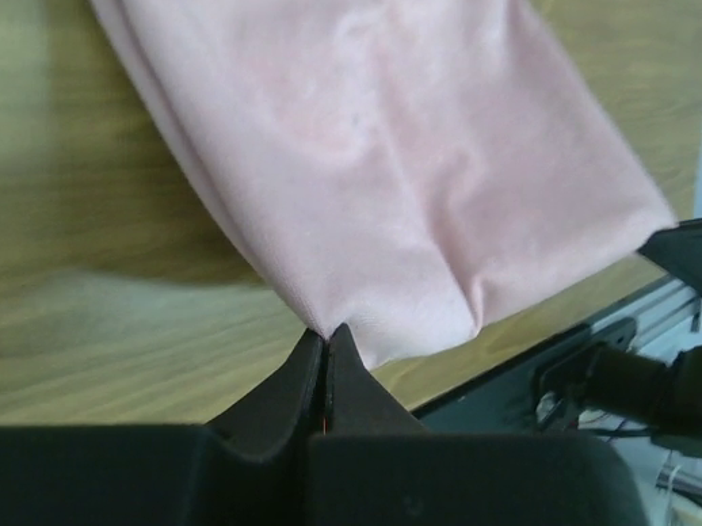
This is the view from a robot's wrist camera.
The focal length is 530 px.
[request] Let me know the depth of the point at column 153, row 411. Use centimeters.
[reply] Its depth is about 22.6 centimetres.
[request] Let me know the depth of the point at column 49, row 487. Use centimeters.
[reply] Its depth is about 3.1 centimetres.
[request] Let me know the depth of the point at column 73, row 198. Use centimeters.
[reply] Its depth is about 19.2 centimetres.
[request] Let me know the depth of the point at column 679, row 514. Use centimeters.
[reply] Its depth is about 84.0 centimetres.
